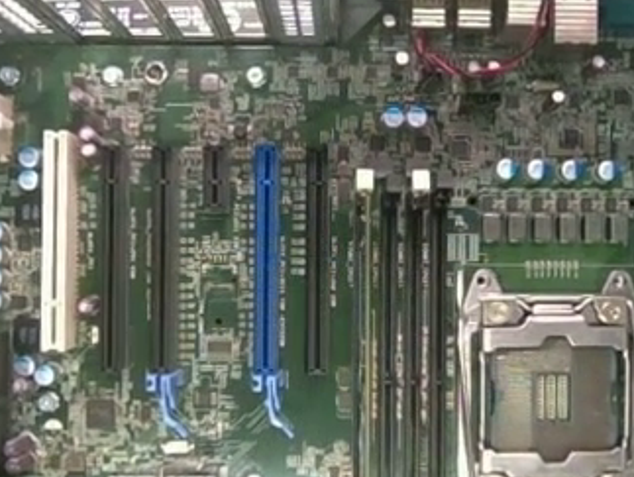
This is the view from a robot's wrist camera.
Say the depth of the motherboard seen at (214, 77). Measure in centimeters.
Around 32.4 cm
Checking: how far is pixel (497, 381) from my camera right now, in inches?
Around 12.4 in
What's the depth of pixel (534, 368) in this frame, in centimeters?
Around 31.5 cm
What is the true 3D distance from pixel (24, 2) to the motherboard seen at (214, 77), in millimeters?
Around 79 mm
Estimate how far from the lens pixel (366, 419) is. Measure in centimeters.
Around 31.8 cm
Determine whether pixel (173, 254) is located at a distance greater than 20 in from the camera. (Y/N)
N
